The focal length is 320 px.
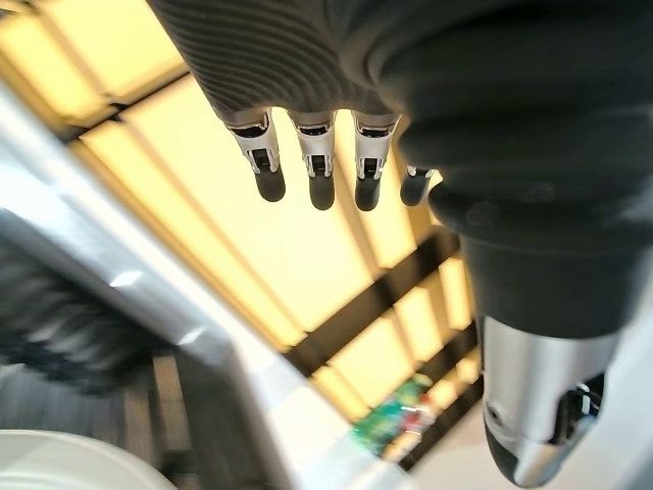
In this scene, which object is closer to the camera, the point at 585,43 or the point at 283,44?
the point at 585,43

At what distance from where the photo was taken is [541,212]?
51 millimetres

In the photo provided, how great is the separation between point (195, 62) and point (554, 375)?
107 mm

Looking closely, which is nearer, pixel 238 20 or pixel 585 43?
pixel 585 43

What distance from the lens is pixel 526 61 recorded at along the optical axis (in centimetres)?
4.7

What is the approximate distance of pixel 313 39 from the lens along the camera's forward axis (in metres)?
0.067

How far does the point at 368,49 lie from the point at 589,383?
0.254 ft

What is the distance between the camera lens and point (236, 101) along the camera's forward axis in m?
0.097

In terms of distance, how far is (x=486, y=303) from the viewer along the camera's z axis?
6.6 cm

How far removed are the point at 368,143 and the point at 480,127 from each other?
4.47 inches

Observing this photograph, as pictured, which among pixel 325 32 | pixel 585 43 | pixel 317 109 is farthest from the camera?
pixel 317 109

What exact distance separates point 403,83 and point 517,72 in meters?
0.021

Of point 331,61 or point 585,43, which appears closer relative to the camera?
point 585,43

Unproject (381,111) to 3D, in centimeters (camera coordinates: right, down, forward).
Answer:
(1.5, -4.7, 10.0)

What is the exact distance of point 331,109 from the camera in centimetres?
10.0

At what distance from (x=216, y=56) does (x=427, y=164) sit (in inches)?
2.21

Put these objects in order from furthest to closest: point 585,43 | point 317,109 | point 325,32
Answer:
point 317,109 > point 325,32 > point 585,43

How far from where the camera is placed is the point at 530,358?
0.212 ft

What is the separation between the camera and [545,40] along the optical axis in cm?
4.6

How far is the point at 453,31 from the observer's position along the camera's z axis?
0.169 ft

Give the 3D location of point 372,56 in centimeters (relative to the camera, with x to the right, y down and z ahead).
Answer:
(0.7, -3.9, 6.1)

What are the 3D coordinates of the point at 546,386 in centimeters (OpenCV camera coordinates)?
(4.2, 2.5, 6.4)
